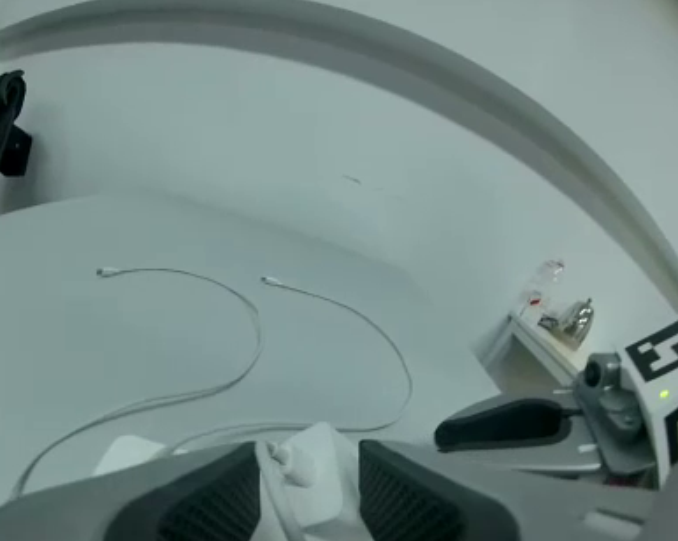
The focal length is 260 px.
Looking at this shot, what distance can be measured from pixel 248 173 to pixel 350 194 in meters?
0.394

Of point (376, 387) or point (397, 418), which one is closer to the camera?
point (397, 418)

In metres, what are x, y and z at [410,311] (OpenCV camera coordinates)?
(0.159, 0.089, 0.579)

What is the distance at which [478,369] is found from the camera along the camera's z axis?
434 mm

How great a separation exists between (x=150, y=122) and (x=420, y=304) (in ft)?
4.065

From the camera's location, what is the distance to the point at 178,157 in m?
0.950

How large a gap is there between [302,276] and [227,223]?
0.345m

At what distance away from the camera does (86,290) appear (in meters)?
0.240

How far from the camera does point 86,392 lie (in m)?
0.136

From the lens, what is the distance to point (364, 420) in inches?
9.04

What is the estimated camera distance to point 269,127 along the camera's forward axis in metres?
0.930

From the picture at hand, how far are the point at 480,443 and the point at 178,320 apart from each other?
0.310m

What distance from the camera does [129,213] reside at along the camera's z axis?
0.540 metres

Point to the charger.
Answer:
[311, 448]

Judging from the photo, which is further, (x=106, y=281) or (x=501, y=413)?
(x=106, y=281)

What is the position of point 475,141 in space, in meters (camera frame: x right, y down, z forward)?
(0.509, -0.494, 0.931)

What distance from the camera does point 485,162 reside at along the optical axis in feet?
3.119

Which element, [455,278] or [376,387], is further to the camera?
[455,278]
